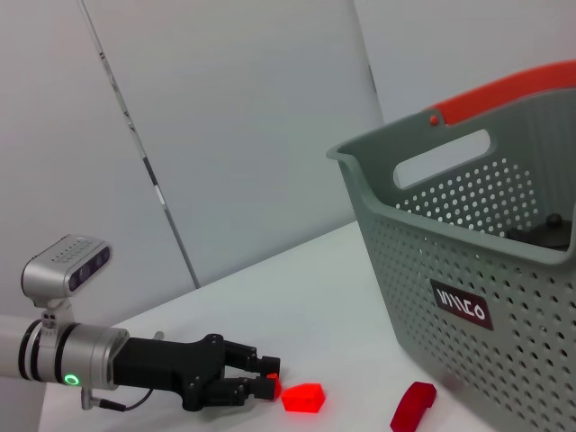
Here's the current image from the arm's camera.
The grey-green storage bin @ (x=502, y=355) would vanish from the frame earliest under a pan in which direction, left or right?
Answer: left
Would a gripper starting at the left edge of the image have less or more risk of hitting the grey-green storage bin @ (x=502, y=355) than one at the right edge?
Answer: less
